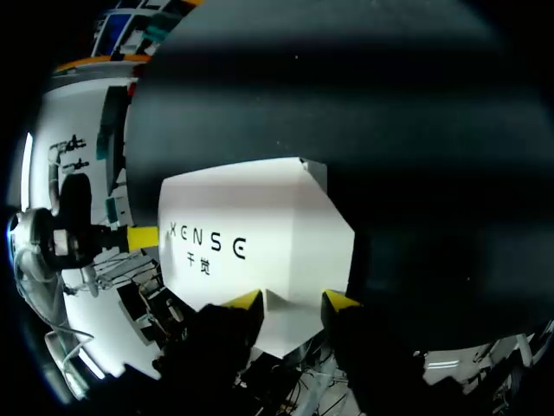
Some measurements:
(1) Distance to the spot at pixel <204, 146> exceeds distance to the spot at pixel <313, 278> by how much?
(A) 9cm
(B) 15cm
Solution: (A)
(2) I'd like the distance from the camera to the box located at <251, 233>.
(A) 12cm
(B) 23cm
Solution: (A)
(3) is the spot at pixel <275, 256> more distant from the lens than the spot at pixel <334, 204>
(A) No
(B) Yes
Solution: (A)
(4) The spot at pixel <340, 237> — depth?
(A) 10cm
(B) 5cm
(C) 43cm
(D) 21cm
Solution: (A)
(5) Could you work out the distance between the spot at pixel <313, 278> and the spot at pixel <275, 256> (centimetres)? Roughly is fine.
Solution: 3cm
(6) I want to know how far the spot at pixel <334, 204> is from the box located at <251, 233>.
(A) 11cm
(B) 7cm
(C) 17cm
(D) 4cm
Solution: (B)
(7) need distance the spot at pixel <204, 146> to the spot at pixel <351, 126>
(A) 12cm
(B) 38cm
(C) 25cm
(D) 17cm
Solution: (D)
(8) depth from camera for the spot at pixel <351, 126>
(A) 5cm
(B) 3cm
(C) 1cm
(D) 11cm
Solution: (D)
